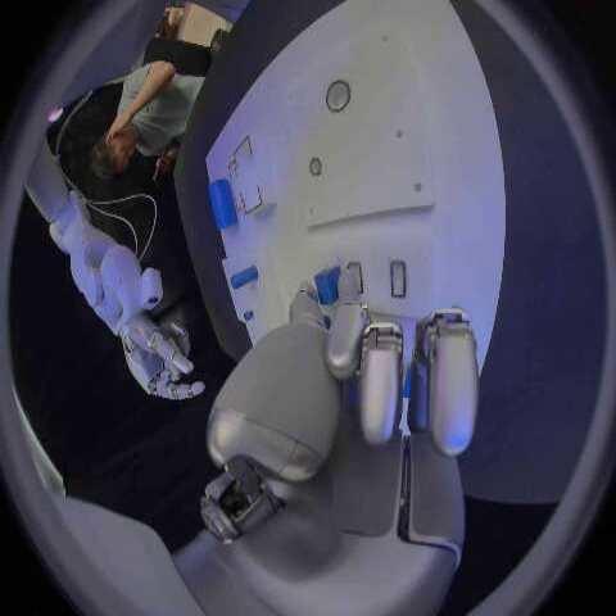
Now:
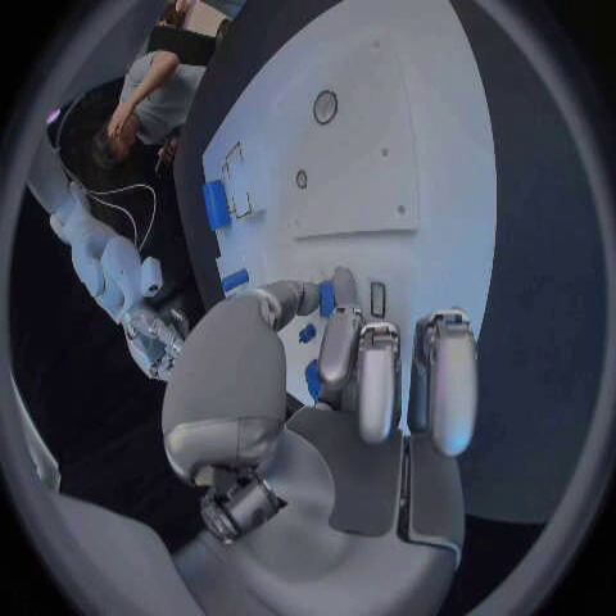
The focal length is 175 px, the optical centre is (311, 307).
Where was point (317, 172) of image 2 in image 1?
[332, 158]
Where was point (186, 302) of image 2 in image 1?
[187, 313]
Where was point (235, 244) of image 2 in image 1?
[243, 242]
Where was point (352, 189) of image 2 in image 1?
[368, 171]
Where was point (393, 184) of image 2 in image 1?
[408, 163]
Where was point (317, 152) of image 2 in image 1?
[331, 138]
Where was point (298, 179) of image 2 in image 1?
[312, 166]
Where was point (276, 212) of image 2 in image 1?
[288, 203]
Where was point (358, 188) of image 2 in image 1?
[375, 169]
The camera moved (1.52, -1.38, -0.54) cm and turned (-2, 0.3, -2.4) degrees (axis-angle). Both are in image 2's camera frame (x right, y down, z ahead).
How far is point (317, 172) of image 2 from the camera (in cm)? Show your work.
In image 1: (332, 158)
Lens distortion: too large to triangulate
Depth by eye: about 12.3 cm
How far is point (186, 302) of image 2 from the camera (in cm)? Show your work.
In image 1: (187, 313)
Lens distortion: too large to triangulate
Depth by eye: about 86.2 cm
